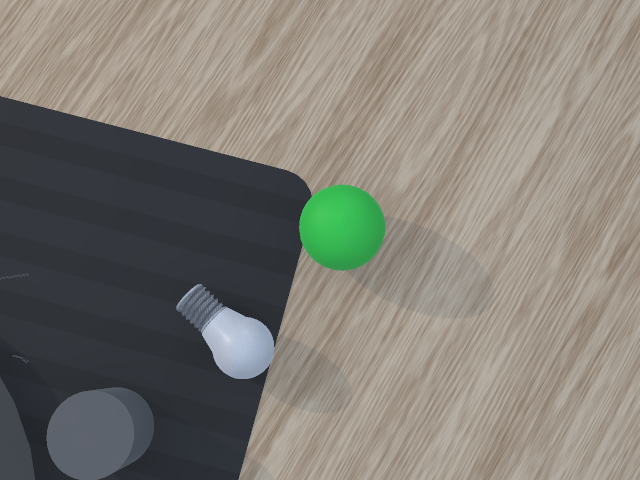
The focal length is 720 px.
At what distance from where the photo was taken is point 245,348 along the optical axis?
0.315 meters

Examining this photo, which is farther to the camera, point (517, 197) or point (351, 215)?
point (517, 197)

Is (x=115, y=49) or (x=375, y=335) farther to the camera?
(x=115, y=49)

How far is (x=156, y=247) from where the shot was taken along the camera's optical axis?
1.150ft

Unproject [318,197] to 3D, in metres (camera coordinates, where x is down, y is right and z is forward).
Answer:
(-0.019, -0.001, 0.322)

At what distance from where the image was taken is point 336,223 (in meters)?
0.312

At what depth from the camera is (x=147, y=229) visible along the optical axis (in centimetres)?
35.2

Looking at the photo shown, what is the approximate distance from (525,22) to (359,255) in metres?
0.158

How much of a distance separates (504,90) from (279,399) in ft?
0.625

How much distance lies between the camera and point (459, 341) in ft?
1.127

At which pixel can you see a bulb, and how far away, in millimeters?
(229, 334), 318 millimeters

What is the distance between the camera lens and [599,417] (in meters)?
0.338

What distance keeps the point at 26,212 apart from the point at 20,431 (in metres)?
0.105

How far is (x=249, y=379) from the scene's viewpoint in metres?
0.340

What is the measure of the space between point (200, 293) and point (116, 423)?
0.066 metres

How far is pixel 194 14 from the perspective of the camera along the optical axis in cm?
37.1

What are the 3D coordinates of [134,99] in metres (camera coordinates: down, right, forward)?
(-0.071, -0.094, 0.364)

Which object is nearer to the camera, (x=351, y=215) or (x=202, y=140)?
(x=351, y=215)

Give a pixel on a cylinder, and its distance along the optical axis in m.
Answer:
[99, 432], 0.300 m
